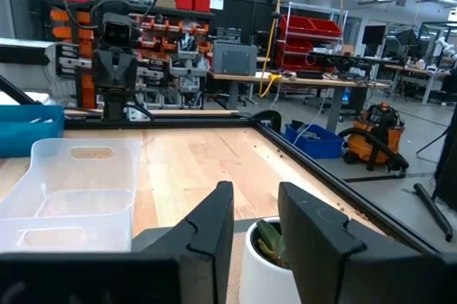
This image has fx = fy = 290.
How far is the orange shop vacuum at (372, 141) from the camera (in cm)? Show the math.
True span ~ 54.1 cm
Edge pixels: (369, 107), (375, 164)
Span in the image = sqrt((375 - 369)**2 + (164 - 107)**2) = 57 px
Distance from the camera = focal length * true span / span in the image = 290 * 54.1 / 57 = 275.2 cm
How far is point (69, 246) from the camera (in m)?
0.252
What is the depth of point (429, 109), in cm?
521.6
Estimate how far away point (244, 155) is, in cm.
62.9
